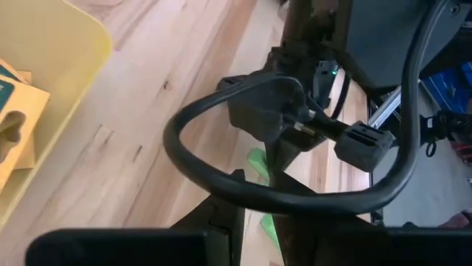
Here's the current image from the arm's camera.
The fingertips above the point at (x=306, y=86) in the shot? No
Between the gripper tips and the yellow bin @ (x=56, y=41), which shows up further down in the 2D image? The gripper tips
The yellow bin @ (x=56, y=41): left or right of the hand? Left
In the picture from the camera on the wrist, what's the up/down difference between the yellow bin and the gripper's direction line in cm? Up by 6.0 centimeters
